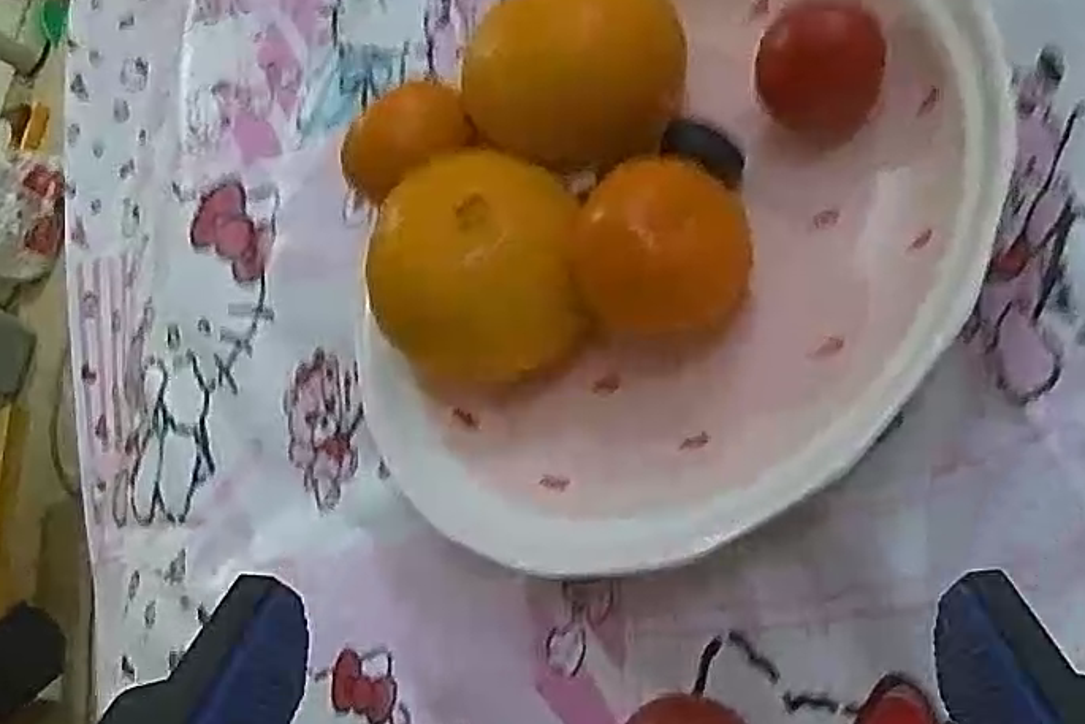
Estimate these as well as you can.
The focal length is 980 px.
(1) When the plate @ 637,460 is moved to the red tomato @ 821,59, does it go right or left in the photo?
(A) right
(B) left
Solution: A
(2) To get the red tomato @ 821,59 to the small orange @ 662,252, which way does it have to go in the frame: down or up?
(A) up
(B) down
Solution: B
(3) Fingers open to 90 mm. Is the small orange @ 662,252 too wide for them?
(A) Yes
(B) No
Solution: B
(4) When the red tomato @ 821,59 is moved to the plate @ 637,460, is the motion up or down in the image?
(A) down
(B) up
Solution: A
